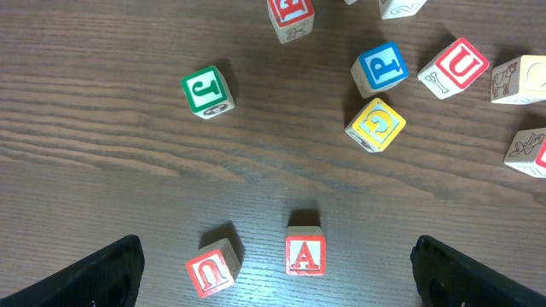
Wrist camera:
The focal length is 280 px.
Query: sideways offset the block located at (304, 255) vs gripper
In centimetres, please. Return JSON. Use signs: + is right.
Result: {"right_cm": 2.3}
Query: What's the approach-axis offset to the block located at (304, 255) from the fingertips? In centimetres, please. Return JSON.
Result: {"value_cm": 8.2}
